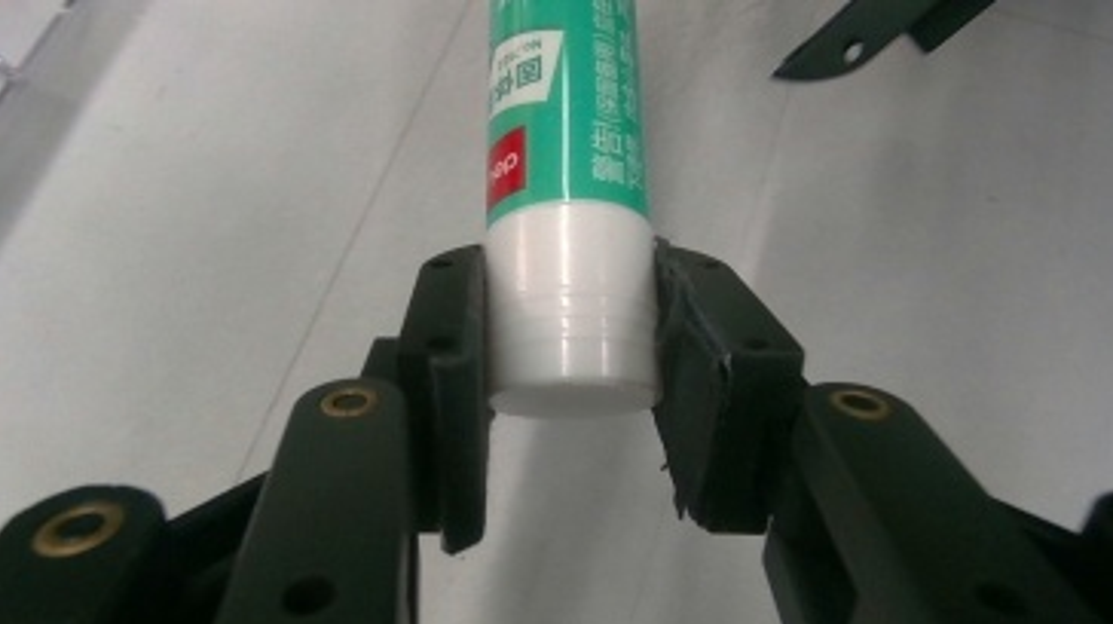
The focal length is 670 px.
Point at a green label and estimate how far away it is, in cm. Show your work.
Location: (564, 154)
Edge pixels: (490, 111), (640, 111)
Size in the image = 640 - 490 = 150 px
Real size ≈ 2.1 cm
Distance from the camera = focal length * real size / size in the image = 670 * 2.1 / 150 = 9.4 cm
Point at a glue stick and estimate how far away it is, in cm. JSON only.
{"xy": [570, 234], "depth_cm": 8.3}
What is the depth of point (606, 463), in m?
0.149
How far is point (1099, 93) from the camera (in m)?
0.177
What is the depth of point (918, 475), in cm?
6.5
